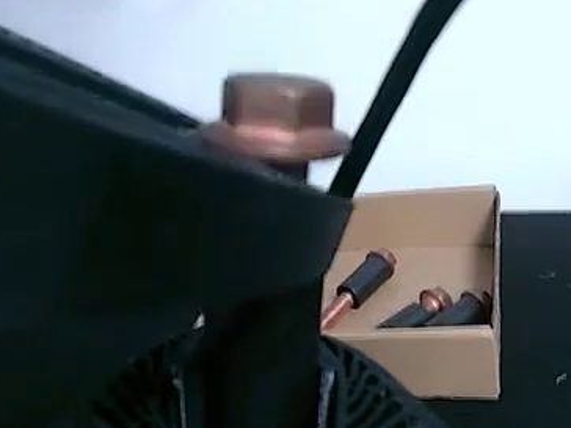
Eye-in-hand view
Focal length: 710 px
[request] How far back from the lens is the black sleeve near (254, 391)?
[reply] 10.8cm.
[request] Quick one: depth of point (510, 199)?
[reply] 49.9cm.
[request] Is point (339, 72) less than 30cm from the camera?
[reply] Nope.
[request] Quick sanity check: point (250, 344) more than 20cm out from the camera?
[reply] Nope.
[request] I'm trying to tell which is farther from the camera, point (11, 13) or point (449, 386).
[reply] Point (11, 13).
[request] Find the distance between the black sleeve near (254, 391) and point (250, 344).
[reply] 0.8cm.
